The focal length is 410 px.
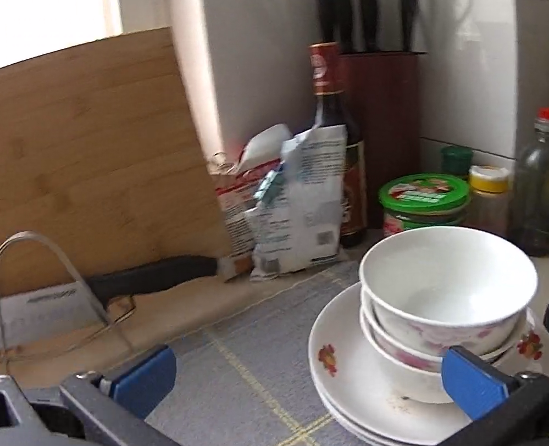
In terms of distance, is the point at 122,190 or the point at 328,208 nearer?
the point at 122,190

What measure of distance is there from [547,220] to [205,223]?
38.5 cm

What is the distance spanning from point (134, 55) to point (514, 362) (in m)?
0.435

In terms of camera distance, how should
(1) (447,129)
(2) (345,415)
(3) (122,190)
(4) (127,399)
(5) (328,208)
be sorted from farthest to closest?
(1) (447,129) → (5) (328,208) → (3) (122,190) → (2) (345,415) → (4) (127,399)

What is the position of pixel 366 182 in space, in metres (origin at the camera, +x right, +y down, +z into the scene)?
(0.111, -0.050, 0.488)

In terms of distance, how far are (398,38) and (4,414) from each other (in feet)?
1.818

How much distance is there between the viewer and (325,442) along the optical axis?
249 millimetres

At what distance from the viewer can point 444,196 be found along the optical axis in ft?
1.338

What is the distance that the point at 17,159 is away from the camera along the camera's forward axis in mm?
319

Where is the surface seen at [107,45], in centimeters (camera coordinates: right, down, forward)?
(-16.8, -17.8, 35.9)

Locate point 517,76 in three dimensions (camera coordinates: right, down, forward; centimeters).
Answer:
(27.3, -17.4, 38.7)

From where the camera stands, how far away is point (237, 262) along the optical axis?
46.4cm

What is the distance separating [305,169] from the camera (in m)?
0.433

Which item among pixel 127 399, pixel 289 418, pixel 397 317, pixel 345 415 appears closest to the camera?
pixel 127 399

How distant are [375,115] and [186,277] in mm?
288

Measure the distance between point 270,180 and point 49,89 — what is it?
244 mm

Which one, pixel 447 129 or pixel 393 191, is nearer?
pixel 393 191

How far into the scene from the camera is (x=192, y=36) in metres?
0.468

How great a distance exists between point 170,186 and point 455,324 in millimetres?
294

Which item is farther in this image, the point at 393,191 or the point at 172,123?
the point at 393,191

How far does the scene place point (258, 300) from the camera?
0.421 meters

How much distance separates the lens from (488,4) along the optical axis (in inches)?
14.97

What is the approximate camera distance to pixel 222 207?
0.461m
